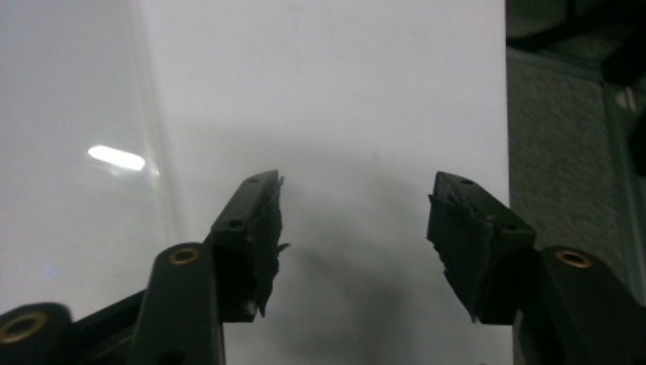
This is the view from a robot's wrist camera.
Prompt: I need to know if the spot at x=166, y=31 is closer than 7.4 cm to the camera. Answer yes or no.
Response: No

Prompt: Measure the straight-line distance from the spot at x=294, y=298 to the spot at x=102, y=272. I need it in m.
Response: Approx. 0.072 m

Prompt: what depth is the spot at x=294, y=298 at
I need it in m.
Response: Approx. 0.128 m

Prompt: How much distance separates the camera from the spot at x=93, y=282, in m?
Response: Approx. 0.121 m

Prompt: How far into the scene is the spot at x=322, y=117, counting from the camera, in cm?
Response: Approx. 16.0 cm

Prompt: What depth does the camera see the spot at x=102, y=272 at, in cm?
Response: Approx. 12.3 cm

